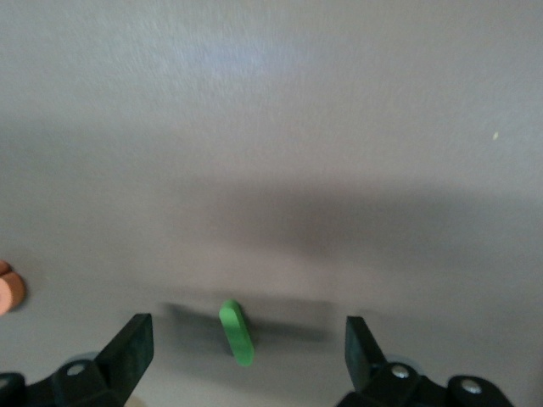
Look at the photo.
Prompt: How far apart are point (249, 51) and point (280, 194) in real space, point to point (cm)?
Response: roughly 6cm

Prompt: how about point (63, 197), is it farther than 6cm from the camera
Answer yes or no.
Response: yes

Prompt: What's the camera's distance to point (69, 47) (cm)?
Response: roughly 14cm

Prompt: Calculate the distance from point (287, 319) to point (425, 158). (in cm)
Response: roughly 10cm

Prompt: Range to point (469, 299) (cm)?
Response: roughly 15cm

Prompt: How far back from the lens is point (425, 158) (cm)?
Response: roughly 14cm

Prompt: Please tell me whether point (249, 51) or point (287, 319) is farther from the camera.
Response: point (287, 319)

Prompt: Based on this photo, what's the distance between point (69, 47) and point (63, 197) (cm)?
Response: roughly 7cm

